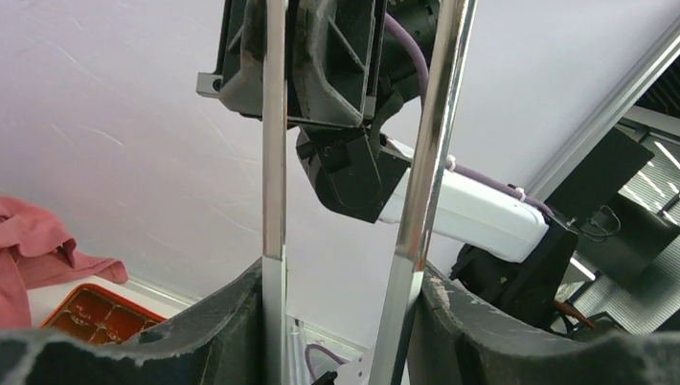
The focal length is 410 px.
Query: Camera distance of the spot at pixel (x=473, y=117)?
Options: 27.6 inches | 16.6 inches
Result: 27.6 inches
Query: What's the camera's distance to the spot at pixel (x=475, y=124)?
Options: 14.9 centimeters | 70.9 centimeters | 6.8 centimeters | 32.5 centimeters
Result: 70.9 centimeters
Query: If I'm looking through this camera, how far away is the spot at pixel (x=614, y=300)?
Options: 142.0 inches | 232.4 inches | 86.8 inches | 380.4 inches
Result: 142.0 inches
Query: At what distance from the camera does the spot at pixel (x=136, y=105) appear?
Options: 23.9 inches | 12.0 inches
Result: 23.9 inches
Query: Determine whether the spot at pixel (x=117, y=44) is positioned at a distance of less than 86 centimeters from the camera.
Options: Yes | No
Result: Yes
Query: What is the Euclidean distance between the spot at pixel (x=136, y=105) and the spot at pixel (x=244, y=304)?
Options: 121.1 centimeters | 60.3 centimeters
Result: 60.3 centimeters
